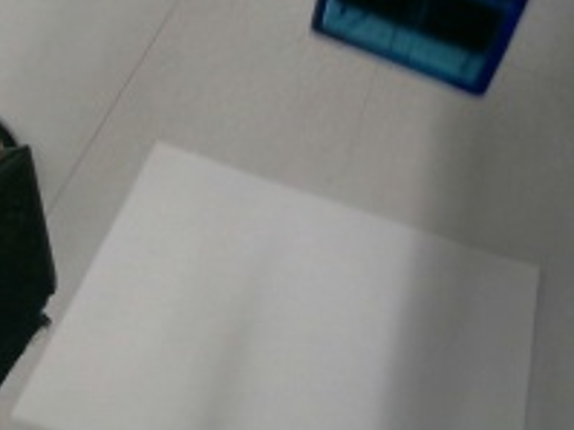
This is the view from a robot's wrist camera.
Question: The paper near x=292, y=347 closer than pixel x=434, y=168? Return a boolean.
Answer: True

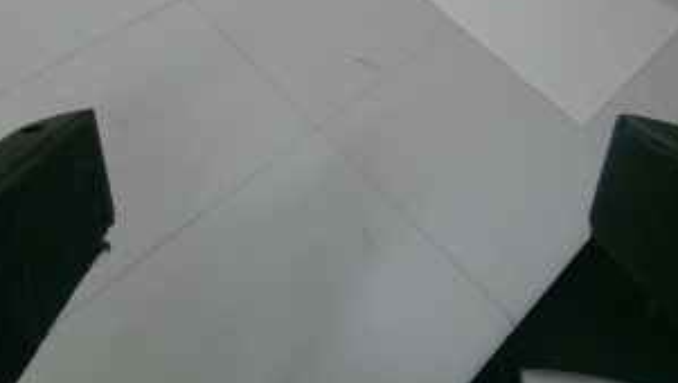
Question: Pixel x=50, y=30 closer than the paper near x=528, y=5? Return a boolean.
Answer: True

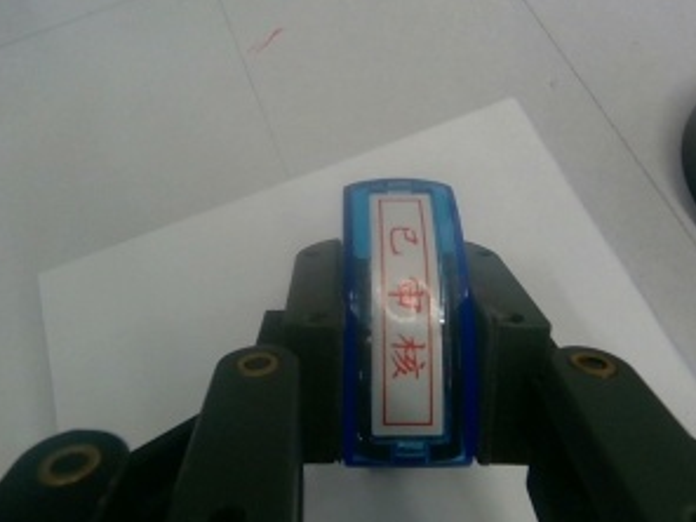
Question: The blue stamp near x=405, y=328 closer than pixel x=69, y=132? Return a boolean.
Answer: True

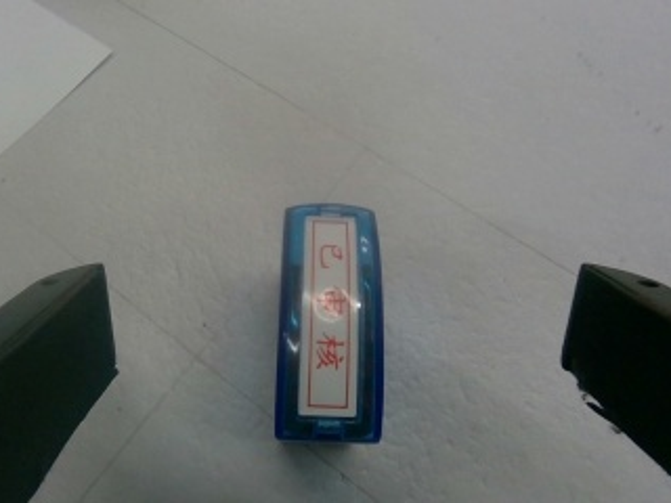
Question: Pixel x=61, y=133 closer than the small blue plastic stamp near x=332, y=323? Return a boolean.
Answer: False

